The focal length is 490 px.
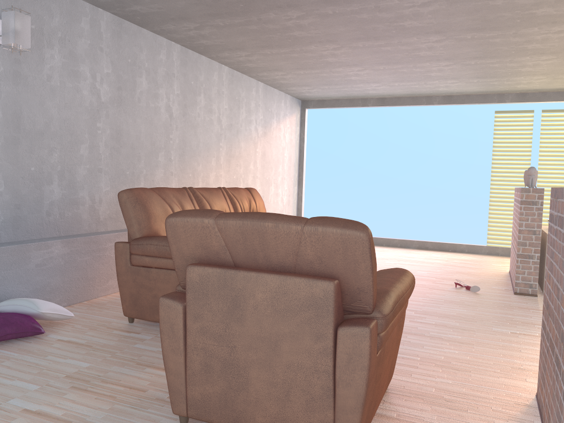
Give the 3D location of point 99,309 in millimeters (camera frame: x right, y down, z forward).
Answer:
(-1413, 759, 3792)

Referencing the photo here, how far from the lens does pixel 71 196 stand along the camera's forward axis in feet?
13.2

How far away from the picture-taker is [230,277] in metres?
1.86

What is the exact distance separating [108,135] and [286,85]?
355 centimetres

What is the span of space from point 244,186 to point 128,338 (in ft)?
12.9

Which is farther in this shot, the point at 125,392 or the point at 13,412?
the point at 125,392

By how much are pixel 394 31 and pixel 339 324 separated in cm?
360

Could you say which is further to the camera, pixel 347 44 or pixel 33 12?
pixel 347 44

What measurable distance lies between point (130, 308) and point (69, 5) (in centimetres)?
246

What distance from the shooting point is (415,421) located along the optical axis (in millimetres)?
2165

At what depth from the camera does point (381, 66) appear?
5.94 m

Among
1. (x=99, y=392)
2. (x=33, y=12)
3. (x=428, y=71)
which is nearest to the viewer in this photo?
(x=99, y=392)

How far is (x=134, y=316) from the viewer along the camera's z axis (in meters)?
3.41

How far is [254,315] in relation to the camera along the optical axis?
1832 mm

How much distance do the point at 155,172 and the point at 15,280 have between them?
6.34 feet

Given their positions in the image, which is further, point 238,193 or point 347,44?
point 347,44

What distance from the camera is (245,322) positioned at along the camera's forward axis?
6.06 ft

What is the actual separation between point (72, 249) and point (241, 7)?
240 centimetres

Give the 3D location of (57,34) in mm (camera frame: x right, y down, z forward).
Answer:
(-1757, -1383, 3815)

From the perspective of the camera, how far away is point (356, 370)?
5.58 feet

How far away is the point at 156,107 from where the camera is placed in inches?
196

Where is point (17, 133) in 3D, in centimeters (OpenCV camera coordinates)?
(-192, -57, 354)

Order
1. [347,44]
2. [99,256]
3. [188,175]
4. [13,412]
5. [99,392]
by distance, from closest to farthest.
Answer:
1. [13,412]
2. [99,392]
3. [99,256]
4. [347,44]
5. [188,175]
